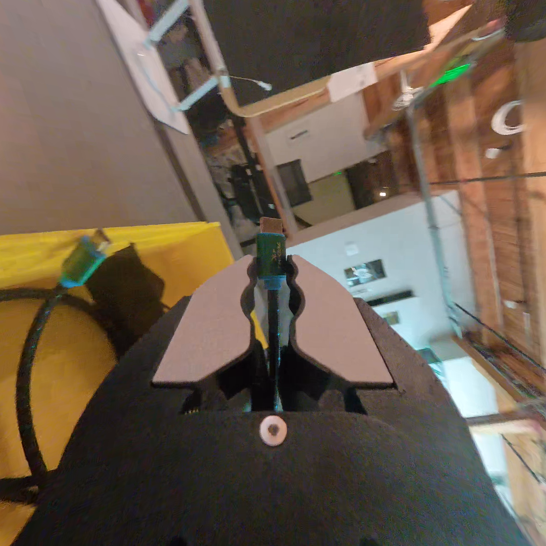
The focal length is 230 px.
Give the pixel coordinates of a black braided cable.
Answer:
(28, 354)

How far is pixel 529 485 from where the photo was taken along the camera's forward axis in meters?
3.865

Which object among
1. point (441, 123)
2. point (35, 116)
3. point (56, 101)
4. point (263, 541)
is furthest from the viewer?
point (441, 123)

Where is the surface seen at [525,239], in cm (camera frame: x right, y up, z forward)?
(337.8, 45.1, 306.6)

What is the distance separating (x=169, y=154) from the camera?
476 millimetres

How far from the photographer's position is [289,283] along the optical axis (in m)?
0.127

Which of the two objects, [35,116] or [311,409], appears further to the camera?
[35,116]

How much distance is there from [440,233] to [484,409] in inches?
145.38

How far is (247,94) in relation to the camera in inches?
18.04

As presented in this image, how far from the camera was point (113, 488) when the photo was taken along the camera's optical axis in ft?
0.136

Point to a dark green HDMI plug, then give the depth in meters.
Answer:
(270,254), 0.130 meters

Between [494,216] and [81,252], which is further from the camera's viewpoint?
[494,216]

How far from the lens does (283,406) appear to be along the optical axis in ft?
0.373

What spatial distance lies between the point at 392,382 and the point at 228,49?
0.602m

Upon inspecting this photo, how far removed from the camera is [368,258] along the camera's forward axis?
15.486ft

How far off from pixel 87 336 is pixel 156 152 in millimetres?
362

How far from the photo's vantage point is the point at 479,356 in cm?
426.3

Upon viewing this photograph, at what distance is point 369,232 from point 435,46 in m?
2.854

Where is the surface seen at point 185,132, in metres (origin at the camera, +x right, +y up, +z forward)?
(-0.221, 0.354, 0.577)
